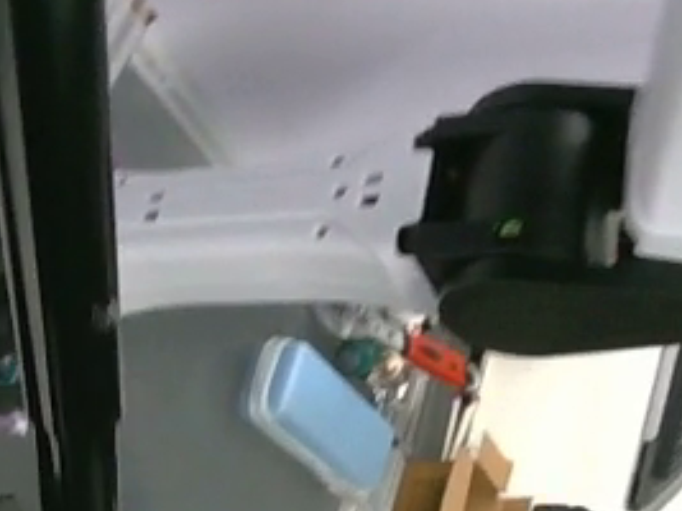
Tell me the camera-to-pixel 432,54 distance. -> 747 millimetres
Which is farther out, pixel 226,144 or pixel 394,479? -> pixel 394,479
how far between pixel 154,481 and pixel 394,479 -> 355 millimetres
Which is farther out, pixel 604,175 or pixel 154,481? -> pixel 154,481
